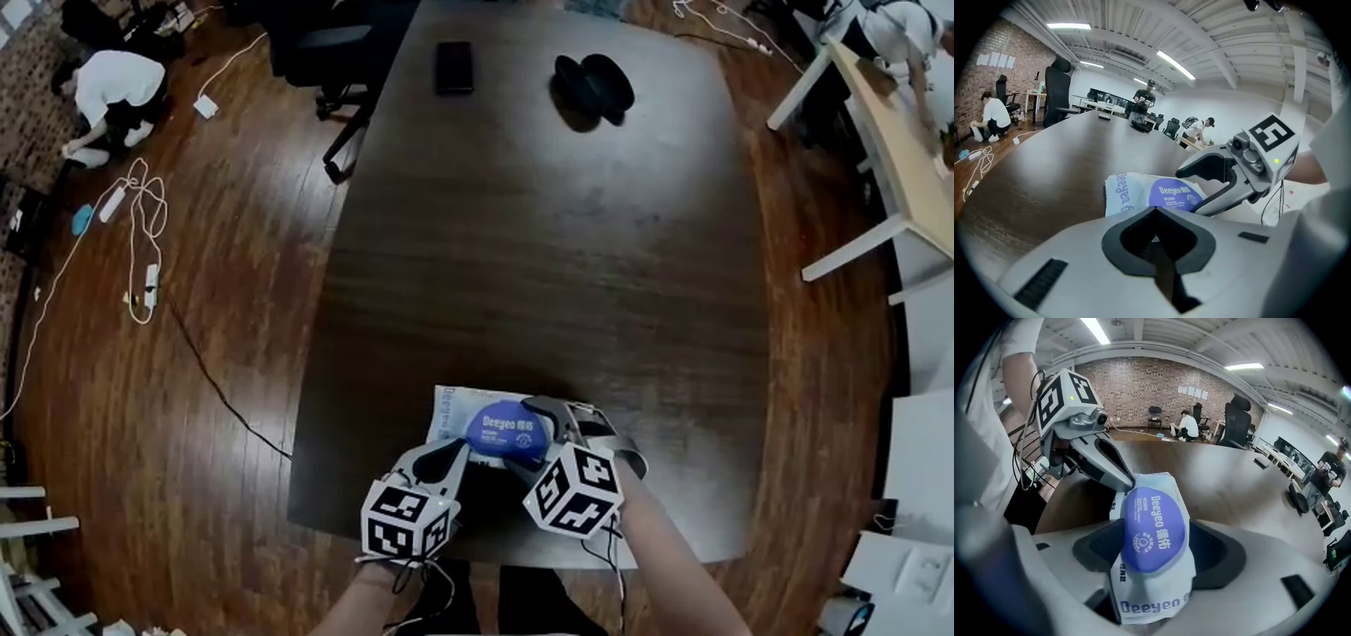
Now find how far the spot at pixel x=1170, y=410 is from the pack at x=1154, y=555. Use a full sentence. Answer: The distance of the pack at x=1154, y=555 from the spot at pixel x=1170, y=410 is about 372 cm.
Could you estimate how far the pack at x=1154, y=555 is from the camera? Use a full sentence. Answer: Looking through the camera, the pack at x=1154, y=555 is about 7 cm away.
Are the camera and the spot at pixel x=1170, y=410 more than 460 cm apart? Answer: no
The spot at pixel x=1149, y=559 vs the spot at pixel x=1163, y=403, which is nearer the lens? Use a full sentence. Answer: Comparing the spot at pixel x=1149, y=559 and the spot at pixel x=1163, y=403, the smaller distance from the camera belongs to the spot at pixel x=1149, y=559.
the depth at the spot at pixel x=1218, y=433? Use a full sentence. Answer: In this image, the depth of the spot at pixel x=1218, y=433 is roughly 360 cm.
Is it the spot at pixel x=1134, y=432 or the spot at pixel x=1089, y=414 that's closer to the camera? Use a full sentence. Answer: Between the spot at pixel x=1134, y=432 and the spot at pixel x=1089, y=414, the one that comes first in depth is the spot at pixel x=1089, y=414.
